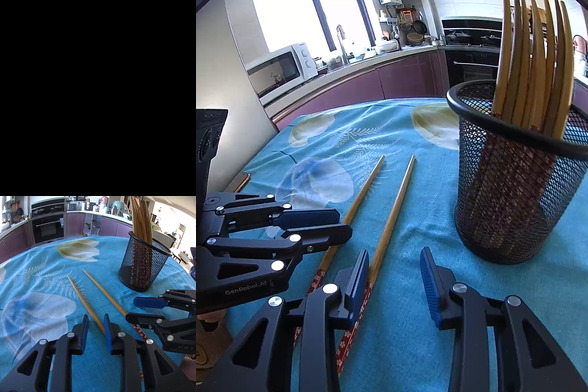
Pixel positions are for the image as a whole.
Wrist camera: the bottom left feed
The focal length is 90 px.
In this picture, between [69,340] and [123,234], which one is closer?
[69,340]

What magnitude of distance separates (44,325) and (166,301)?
0.186m

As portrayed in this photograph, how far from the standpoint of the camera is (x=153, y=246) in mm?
100

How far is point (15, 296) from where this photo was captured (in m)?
0.125

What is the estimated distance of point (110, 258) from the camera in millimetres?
232

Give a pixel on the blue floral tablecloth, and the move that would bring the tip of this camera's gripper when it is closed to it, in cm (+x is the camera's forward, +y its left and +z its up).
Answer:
[34, 286], offset (1.5, 11.7, 4.8)

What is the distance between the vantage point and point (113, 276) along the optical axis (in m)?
0.191

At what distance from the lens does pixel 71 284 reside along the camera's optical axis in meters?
0.163

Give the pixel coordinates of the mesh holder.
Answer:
[144, 268]

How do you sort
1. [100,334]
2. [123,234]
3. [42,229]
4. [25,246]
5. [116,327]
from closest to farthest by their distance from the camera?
[116,327] → [100,334] → [123,234] → [25,246] → [42,229]

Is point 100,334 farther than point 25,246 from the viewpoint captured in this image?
No

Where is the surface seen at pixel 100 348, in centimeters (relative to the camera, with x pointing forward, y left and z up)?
(10.5, -0.4, -7.0)

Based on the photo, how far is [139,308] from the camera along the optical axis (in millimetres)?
151

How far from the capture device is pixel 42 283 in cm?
15.4

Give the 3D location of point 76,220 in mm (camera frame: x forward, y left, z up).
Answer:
(1654, 487, 1738)

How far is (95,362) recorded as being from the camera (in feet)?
0.303

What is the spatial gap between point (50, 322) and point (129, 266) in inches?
6.39

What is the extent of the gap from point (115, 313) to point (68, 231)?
2.403 m

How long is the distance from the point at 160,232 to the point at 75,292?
1047 mm
